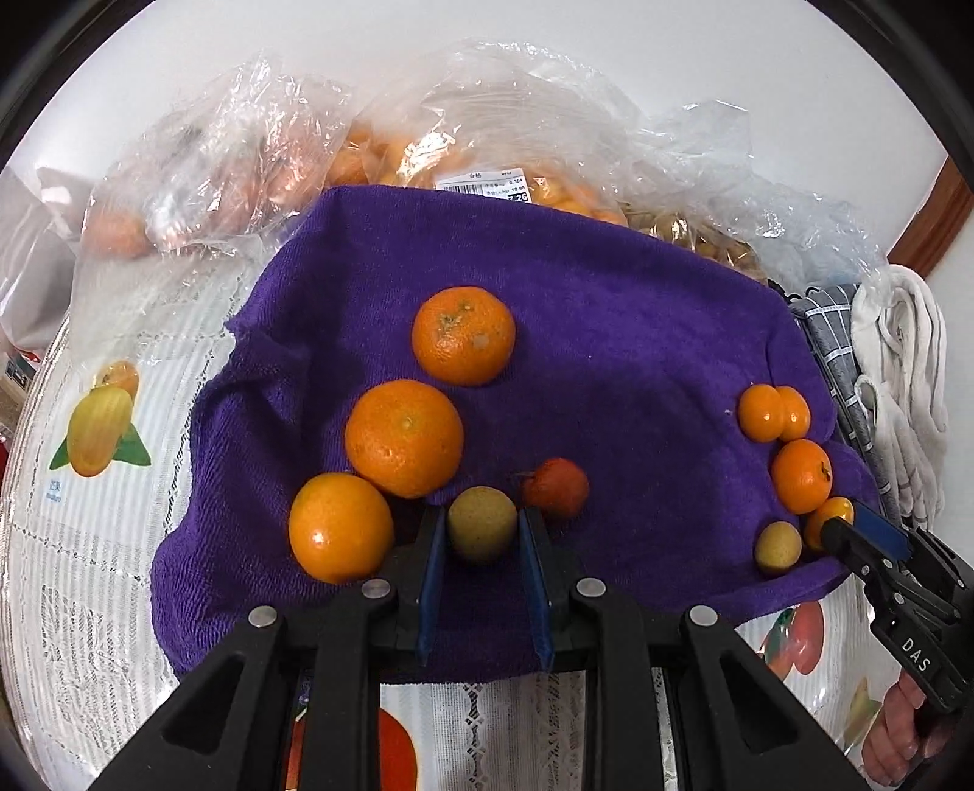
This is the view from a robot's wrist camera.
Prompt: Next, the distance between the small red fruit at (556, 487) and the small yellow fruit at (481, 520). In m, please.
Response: Roughly 0.028 m.

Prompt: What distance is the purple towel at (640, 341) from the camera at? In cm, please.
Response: Looks like 19.2 cm.

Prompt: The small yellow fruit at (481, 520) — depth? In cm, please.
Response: Approximately 11.3 cm.

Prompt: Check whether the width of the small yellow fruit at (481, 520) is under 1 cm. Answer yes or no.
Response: No.

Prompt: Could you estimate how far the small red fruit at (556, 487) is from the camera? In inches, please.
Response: Around 4.9 in.

